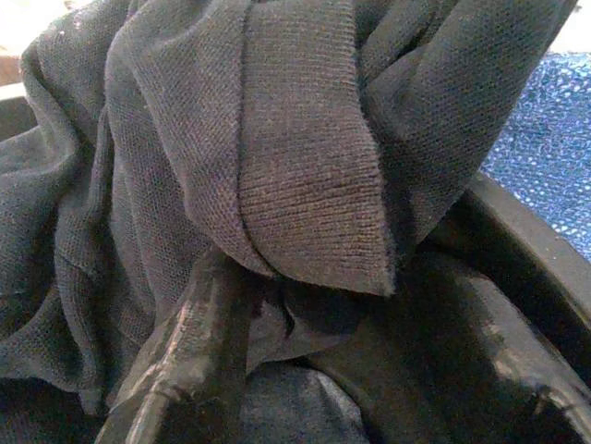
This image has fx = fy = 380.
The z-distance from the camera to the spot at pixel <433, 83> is 0.060 m.
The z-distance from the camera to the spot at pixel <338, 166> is 0.064 m.
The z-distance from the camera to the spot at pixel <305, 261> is 0.065 m.
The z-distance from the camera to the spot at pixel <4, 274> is 0.102 m.
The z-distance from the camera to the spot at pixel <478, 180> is 0.079 m.
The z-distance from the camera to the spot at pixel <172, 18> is 0.071 m.
